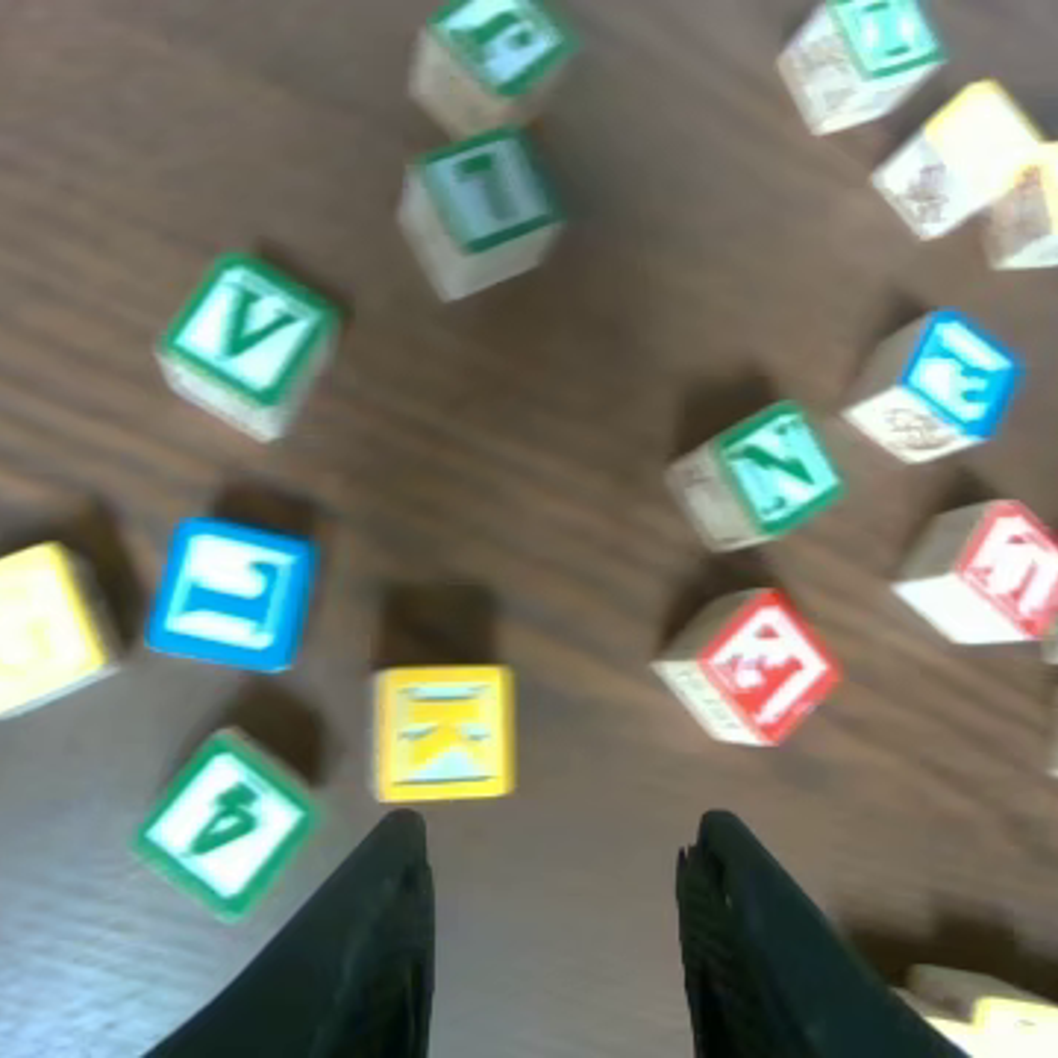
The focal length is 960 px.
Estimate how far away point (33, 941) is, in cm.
22.1
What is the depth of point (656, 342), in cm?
28.5
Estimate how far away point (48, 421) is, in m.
0.24
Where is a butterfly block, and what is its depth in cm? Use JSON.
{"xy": [227, 827], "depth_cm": 20.7}
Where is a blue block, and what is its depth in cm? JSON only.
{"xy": [227, 618], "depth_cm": 21.3}
